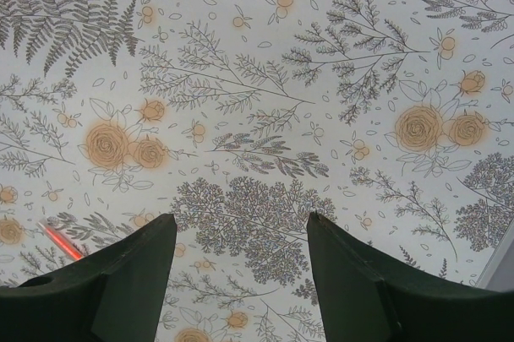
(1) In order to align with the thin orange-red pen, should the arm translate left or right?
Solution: left
